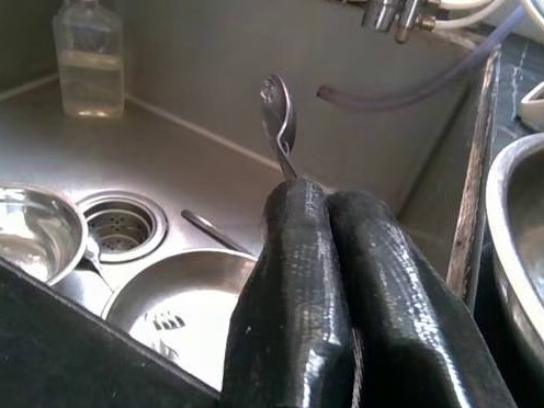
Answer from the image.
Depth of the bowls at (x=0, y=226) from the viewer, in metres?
0.410 m
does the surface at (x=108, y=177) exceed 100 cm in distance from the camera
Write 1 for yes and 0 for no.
0
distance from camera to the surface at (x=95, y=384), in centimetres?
7.7 cm
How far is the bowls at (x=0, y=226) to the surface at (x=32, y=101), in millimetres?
245 mm
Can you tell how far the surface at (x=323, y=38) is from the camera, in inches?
18.6 in
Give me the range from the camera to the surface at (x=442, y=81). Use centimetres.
43.3 cm
